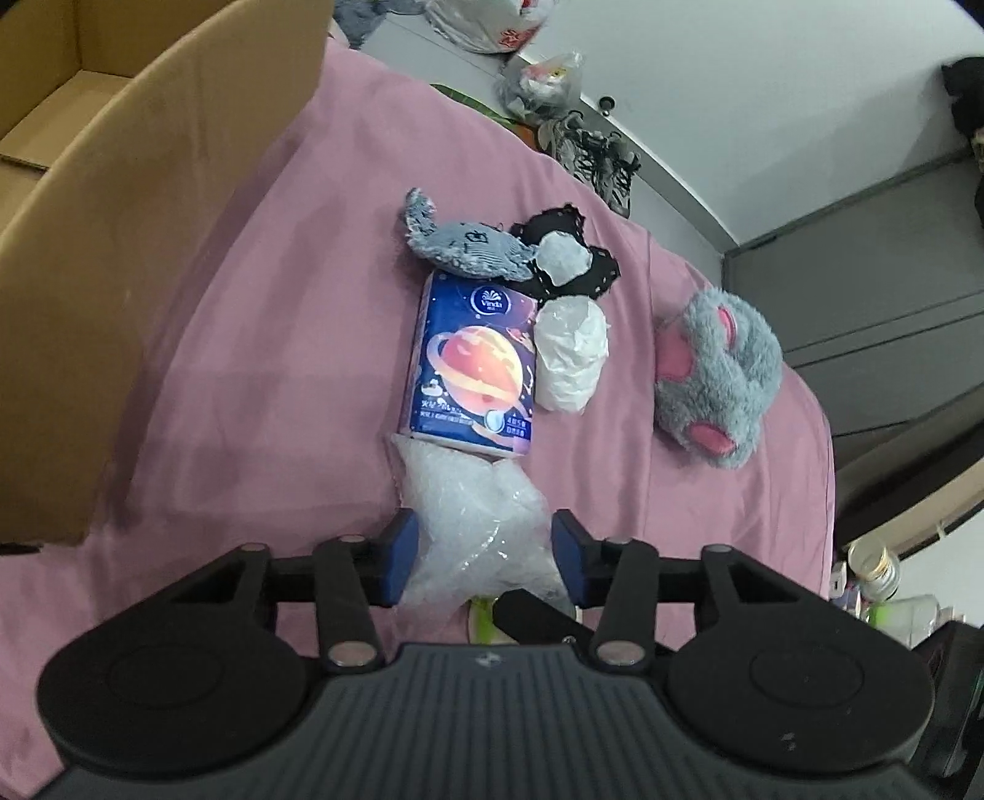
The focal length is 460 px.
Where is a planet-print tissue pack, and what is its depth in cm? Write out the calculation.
Pixel: (473, 365)
Endpoints: (412, 354), (534, 374)
Apparent size = √((534 − 412)² + (374 − 354)²) = 124 px
Real size ≈ 5.1 cm
Depth = focal length × real size ÷ apparent size = 460 × 5.1 ÷ 124 = 18.9 cm
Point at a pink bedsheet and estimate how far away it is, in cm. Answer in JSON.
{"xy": [278, 407], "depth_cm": 15.3}
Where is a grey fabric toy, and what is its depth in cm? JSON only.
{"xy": [480, 251], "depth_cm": 18.5}
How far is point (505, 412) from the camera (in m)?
0.178
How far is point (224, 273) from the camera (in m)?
0.150
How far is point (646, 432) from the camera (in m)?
0.233
